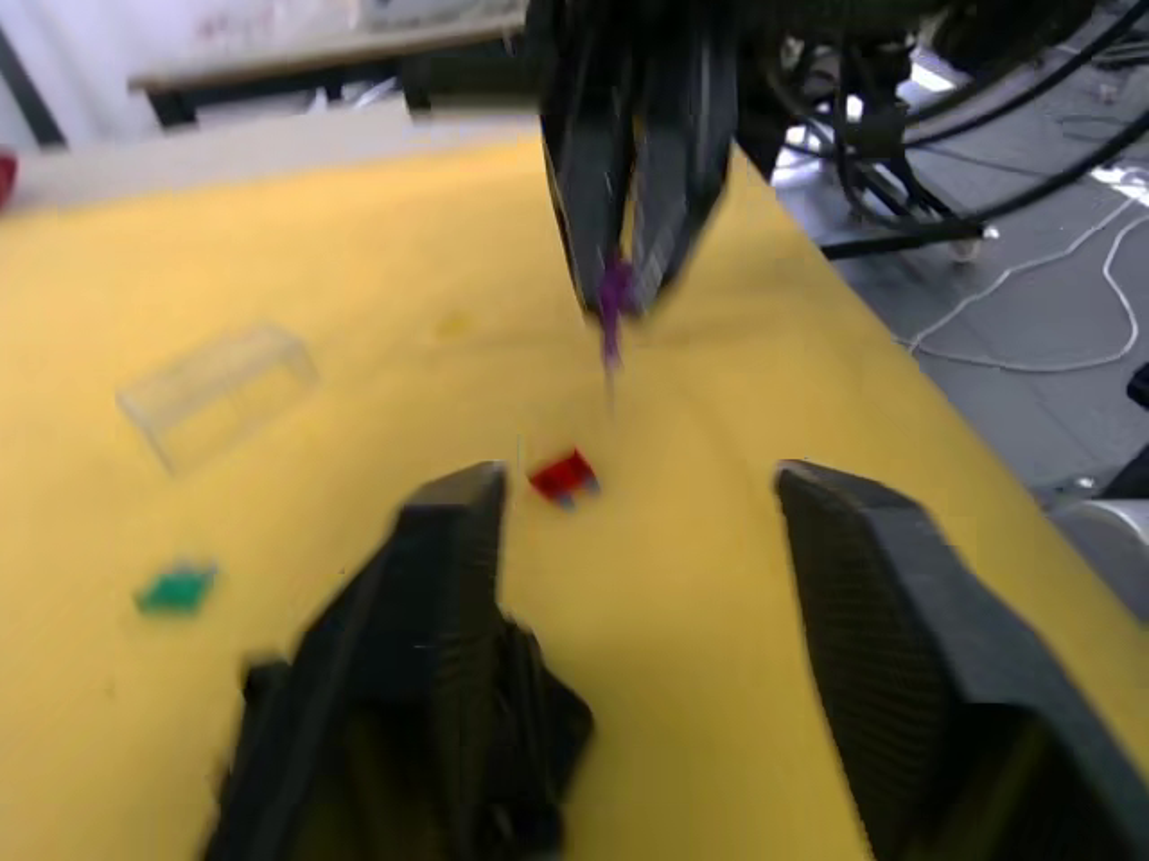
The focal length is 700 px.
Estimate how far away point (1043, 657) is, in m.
0.06
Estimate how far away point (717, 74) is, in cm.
13.0
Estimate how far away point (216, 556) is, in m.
0.23
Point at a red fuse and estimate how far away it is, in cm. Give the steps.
Pixel: (562, 476)
Endpoints: (541, 495), (588, 464)
Apparent size = sqrt((588 - 541)**2 + (495 - 464)**2) = 56 px
Actual size ~ 1.9 cm
Depth = focal length * actual size / apparent size = 700 * 1.9 / 56 = 23.8 cm
